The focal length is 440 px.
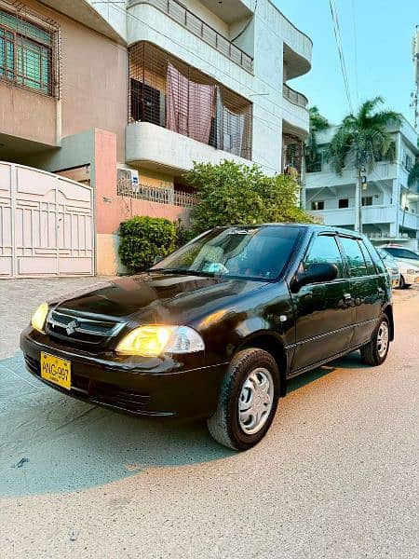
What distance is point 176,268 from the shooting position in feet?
14.0

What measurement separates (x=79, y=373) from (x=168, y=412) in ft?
2.11

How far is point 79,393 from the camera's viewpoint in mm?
2893

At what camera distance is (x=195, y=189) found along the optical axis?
17016 mm

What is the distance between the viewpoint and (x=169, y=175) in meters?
17.3

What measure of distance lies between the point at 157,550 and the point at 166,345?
1.09 metres

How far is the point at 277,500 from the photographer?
8.21ft

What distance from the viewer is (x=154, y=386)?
2645 mm

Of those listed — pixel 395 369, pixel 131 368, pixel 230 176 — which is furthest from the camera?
pixel 230 176

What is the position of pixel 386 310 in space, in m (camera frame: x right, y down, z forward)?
(2.26, 0.40, 5.55)

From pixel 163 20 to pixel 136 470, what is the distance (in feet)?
51.5

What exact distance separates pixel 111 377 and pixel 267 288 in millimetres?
1405

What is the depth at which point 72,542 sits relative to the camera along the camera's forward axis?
2137 mm

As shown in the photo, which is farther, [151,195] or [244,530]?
[151,195]

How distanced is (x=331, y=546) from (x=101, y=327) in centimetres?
180

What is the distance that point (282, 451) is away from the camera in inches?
123

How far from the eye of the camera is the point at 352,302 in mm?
4512

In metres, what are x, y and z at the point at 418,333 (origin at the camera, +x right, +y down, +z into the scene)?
(3.69, 0.94, 7.70)

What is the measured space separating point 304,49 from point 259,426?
2572 cm

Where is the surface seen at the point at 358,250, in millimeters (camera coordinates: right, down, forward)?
(1747, -345, 5133)

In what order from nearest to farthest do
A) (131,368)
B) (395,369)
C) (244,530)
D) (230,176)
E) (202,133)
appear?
(244,530) < (131,368) < (395,369) < (230,176) < (202,133)

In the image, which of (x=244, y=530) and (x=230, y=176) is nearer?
(x=244, y=530)
